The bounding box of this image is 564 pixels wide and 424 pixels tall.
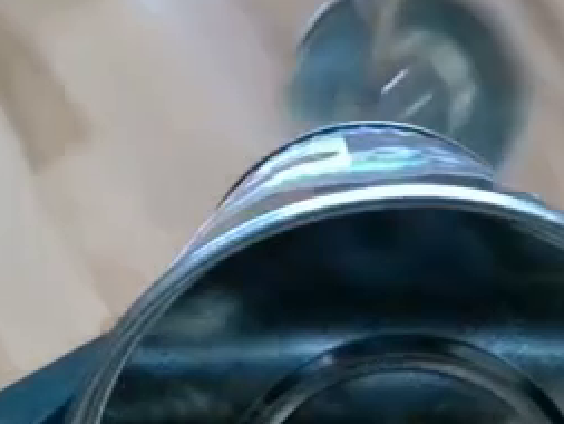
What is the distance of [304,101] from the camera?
234 millimetres

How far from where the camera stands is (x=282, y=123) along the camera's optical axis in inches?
12.42

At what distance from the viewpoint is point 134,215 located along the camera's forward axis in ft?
1.036

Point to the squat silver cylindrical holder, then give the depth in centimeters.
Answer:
(415, 402), 7.4 centimeters

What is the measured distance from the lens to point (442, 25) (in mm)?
230

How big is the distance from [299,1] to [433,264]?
0.867 ft

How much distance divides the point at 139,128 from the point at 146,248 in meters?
0.052

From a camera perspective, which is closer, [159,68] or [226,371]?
[226,371]

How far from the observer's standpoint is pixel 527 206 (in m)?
0.069

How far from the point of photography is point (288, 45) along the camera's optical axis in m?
0.318

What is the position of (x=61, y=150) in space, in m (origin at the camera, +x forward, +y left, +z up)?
(0.320, 0.095, 0.026)

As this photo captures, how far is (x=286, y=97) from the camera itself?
1.037 feet

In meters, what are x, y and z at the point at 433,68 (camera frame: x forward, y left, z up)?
(0.230, -0.049, 0.046)

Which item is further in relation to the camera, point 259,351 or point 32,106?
point 32,106

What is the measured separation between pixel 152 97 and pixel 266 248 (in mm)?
258

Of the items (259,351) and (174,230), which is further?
(174,230)

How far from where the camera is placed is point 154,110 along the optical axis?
319 millimetres
